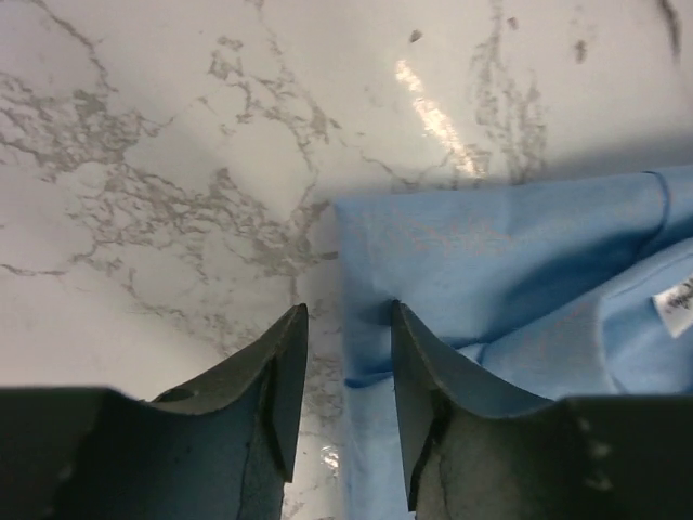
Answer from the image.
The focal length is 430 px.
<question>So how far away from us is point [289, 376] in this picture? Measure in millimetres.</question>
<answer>107 mm</answer>
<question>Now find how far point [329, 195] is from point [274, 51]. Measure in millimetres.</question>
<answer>47 mm</answer>
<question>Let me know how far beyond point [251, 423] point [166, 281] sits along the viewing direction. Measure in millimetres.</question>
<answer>73 mm</answer>
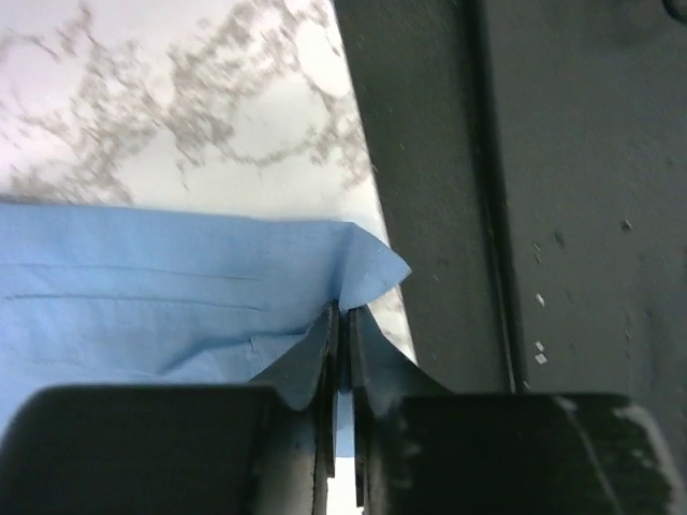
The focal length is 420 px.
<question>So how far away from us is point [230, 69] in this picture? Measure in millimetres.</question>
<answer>124 mm</answer>
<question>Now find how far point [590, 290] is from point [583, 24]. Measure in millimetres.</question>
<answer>84 mm</answer>
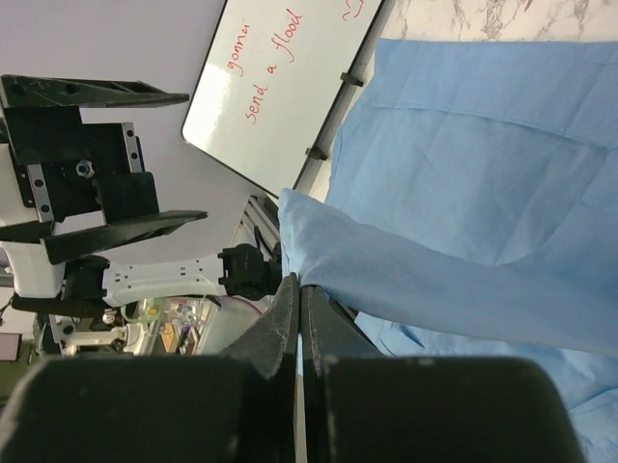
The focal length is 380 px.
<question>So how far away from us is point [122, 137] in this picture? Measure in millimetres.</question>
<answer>318 mm</answer>
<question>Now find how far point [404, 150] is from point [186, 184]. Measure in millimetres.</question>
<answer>532 mm</answer>
